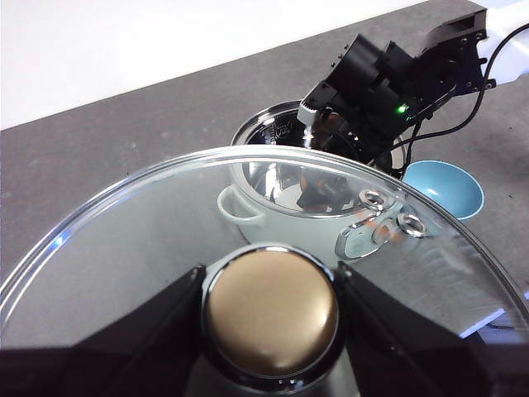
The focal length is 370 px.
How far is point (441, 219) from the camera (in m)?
0.186
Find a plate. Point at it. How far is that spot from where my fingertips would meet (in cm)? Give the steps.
Where the fingertips would meet: at (270, 274), depth ≈ 13.3 cm
Plate: at (446, 186), depth ≈ 58.4 cm
Forward = object depth - fingertip depth = 58.4 - 13.3 = 45.1 cm
Right of the fingertips ≈ 27.3 cm
Down from the fingertips ≈ -4.6 cm
Total distance = sqrt(forward^2 + right^2 + down^2) = sqrt(45.1^2 + 27.3^2 + (-4.6)^2) = 52.9 cm
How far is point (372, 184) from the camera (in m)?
0.200
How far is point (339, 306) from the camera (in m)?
0.113
